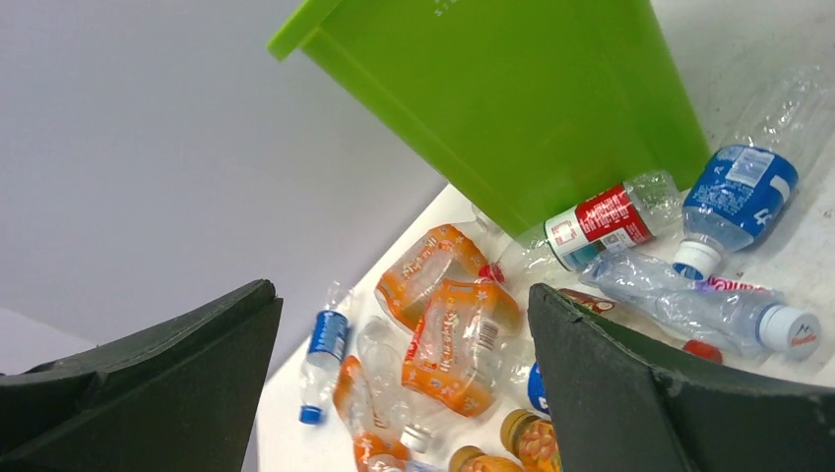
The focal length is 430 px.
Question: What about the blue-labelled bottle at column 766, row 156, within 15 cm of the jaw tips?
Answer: No.

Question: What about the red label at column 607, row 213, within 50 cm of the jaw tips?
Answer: Yes.

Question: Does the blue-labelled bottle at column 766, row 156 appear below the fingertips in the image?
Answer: No.

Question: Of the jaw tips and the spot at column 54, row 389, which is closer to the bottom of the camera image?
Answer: The spot at column 54, row 389.

